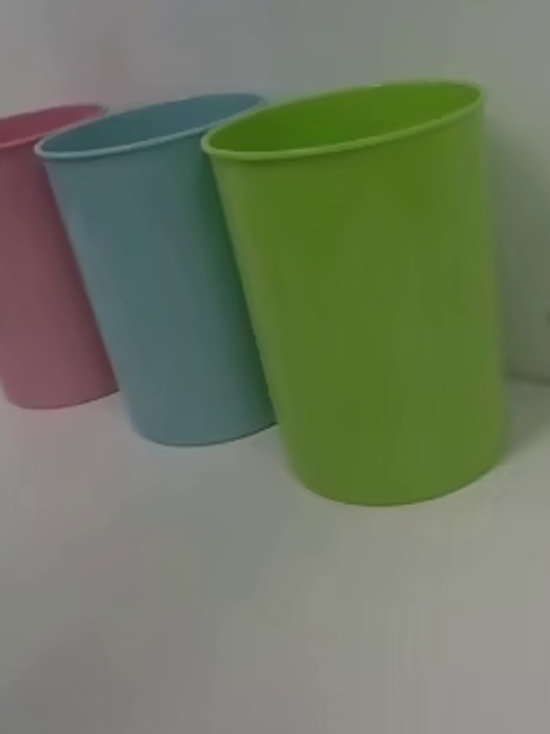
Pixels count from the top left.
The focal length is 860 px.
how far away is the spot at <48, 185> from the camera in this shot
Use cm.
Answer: 63.4 centimeters or so.
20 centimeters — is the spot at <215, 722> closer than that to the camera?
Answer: No
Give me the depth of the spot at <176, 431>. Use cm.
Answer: The depth is 62.4 centimeters.
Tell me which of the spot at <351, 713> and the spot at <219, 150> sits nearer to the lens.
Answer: Going with the spot at <351, 713>.
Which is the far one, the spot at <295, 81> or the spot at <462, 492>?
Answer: The spot at <295, 81>, it's more distant.
